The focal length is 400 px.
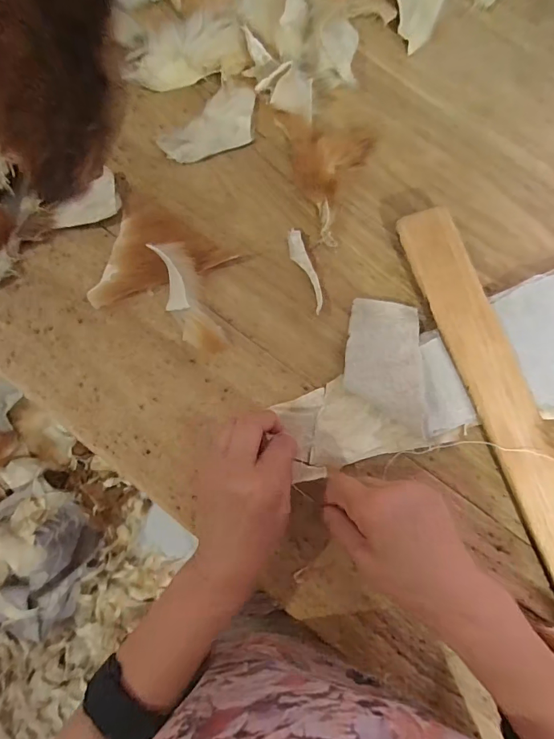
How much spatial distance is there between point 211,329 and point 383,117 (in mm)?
277

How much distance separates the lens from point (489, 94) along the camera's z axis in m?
0.42

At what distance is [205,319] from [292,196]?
0.15m

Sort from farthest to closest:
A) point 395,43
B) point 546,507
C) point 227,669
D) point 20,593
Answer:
point 20,593, point 395,43, point 546,507, point 227,669

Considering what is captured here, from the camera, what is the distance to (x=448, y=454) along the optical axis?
1.189ft

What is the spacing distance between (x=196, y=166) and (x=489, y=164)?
0.30m

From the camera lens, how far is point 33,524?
93.5 cm

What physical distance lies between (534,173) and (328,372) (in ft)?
1.00

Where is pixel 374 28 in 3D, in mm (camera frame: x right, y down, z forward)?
(100, -348, 405)

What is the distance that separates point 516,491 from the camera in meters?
0.35

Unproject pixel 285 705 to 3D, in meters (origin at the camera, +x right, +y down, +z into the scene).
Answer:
(0.005, 0.190, 0.224)

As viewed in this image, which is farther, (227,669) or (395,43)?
(395,43)

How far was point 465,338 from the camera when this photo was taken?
0.35m

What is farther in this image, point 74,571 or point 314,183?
point 74,571

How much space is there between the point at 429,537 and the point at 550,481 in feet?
0.54

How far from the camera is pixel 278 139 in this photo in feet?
1.26

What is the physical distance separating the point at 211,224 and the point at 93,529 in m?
1.03

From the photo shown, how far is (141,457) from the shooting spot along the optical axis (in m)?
0.34

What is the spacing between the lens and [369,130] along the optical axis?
1.289ft

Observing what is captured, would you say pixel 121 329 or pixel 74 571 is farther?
pixel 74 571

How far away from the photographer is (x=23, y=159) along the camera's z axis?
34.0 centimetres

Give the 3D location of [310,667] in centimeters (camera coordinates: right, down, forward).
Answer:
(2.5, 21.8, 29.1)

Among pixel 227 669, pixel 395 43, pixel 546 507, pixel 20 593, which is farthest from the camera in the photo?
pixel 20 593
